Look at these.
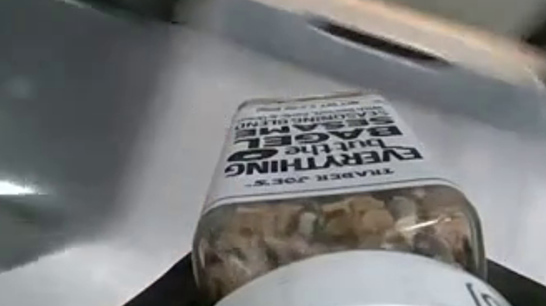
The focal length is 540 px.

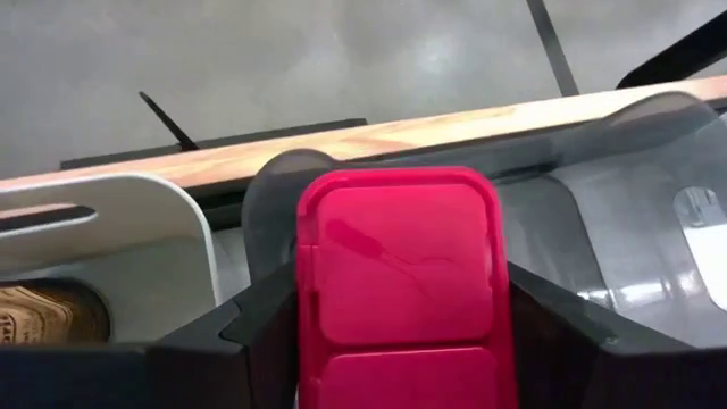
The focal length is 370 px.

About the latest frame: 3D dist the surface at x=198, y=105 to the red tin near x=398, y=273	114 cm
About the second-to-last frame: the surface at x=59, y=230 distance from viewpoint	28 cm
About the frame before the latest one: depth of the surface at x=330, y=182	8 cm
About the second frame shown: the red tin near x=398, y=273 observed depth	8 cm
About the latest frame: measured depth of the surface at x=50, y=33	105 cm
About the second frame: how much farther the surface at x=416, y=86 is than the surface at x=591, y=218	97 cm
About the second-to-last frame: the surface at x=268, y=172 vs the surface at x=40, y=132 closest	the surface at x=268, y=172
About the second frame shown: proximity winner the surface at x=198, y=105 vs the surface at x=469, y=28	the surface at x=198, y=105
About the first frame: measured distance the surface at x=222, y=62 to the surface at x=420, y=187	22 cm
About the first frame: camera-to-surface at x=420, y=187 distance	8 cm
